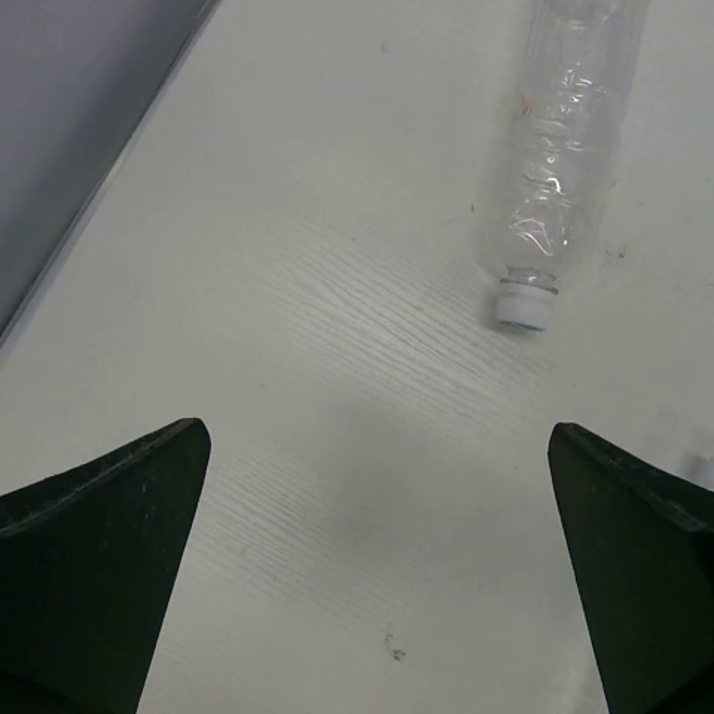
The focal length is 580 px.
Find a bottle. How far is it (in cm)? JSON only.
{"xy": [582, 40], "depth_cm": 35.5}
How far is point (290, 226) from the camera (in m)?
0.34
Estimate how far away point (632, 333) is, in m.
0.35
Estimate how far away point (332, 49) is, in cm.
34.9
